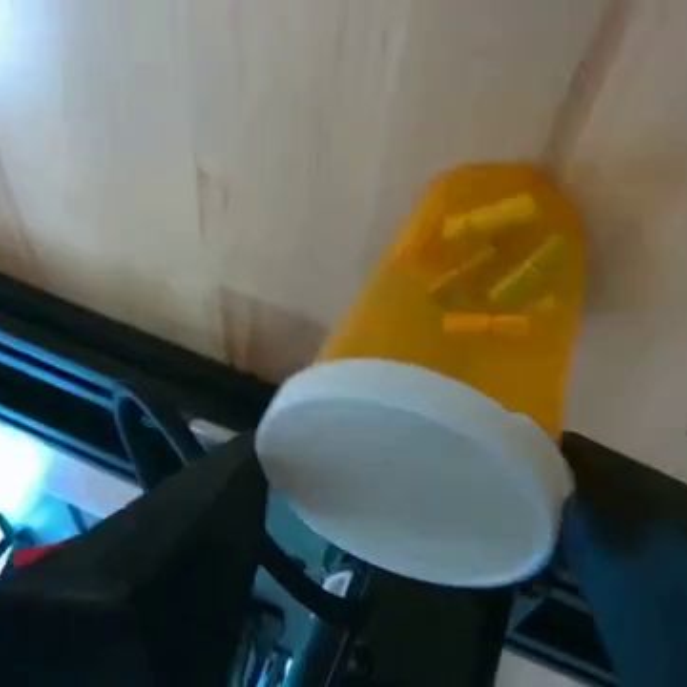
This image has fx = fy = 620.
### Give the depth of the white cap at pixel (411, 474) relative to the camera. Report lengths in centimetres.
8.6 centimeters

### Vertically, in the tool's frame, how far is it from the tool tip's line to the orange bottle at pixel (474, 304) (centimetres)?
2.9 centimeters up

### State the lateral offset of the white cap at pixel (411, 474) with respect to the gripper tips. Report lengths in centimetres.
0.2 centimeters left

